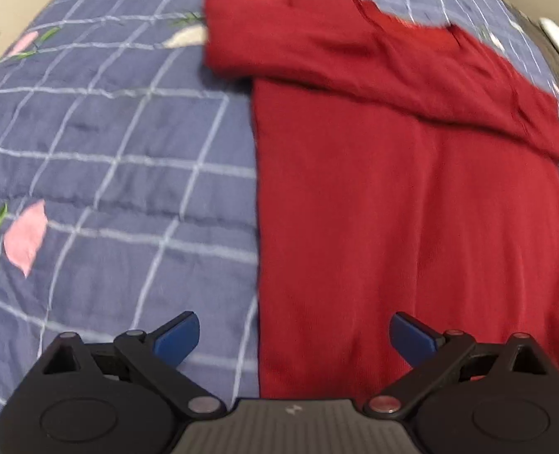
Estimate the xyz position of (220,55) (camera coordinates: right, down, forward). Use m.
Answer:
(-0.047, -0.132, 0.208)

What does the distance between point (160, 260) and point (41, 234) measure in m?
0.091

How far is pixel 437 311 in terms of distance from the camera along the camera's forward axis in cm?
16.6

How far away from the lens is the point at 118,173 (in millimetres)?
184

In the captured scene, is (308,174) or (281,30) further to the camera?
(281,30)

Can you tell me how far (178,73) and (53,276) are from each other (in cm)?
17.9

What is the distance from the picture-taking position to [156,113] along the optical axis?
20.4cm

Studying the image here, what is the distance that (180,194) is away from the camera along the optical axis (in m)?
0.185

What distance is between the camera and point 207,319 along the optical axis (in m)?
0.160

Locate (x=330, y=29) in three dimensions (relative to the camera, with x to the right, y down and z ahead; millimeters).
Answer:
(49, -203, 264)

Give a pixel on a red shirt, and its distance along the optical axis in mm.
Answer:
(408,211), 185 mm

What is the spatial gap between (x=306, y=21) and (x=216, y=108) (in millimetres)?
150

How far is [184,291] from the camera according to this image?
6.43 inches

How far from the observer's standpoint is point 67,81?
20.3 cm

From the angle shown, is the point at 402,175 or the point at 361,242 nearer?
the point at 361,242

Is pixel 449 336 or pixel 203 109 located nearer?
pixel 449 336

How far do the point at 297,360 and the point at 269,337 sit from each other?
0.020m

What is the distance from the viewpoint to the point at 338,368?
15.3 cm

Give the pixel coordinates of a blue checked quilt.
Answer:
(106, 169)
